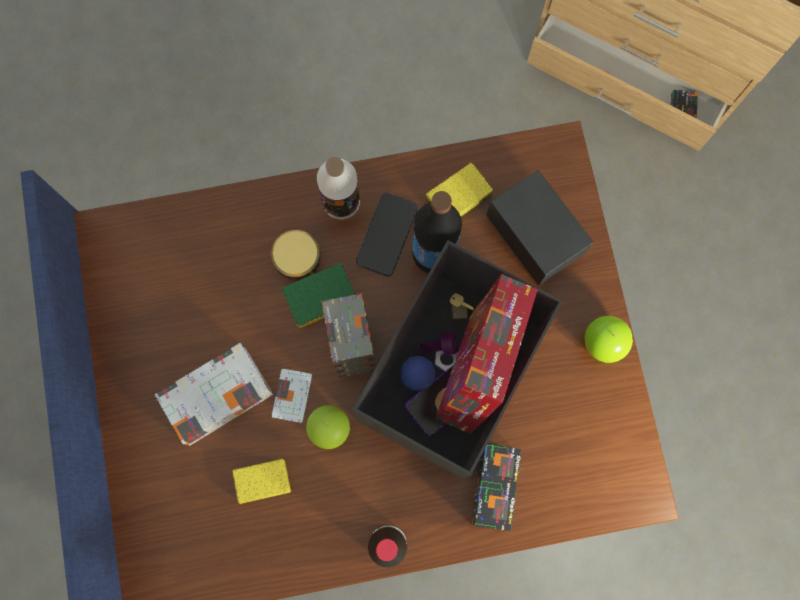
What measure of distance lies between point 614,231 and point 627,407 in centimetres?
110.2

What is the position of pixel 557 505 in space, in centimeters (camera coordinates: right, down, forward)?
(26.7, 34.8, 157.5)

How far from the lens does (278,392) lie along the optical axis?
63.53 inches

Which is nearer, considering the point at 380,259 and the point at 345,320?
the point at 345,320

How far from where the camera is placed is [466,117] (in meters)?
2.695

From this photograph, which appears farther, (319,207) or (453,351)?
(319,207)

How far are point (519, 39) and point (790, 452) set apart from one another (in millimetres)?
1390

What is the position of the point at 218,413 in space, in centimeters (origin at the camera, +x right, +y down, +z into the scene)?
(-30.2, 18.9, 154.7)

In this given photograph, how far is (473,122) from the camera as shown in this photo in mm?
2692

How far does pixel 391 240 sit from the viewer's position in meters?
1.664

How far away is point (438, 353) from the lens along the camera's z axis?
1606 mm

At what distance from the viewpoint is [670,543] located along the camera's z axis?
8.022ft

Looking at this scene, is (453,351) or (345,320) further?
(453,351)

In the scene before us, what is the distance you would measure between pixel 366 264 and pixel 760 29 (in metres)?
1.066

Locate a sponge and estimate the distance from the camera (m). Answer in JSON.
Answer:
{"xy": [261, 481], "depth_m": 1.552}

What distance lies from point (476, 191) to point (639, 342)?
3.541 feet

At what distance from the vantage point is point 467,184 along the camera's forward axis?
166.8 centimetres

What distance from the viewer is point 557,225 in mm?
1596
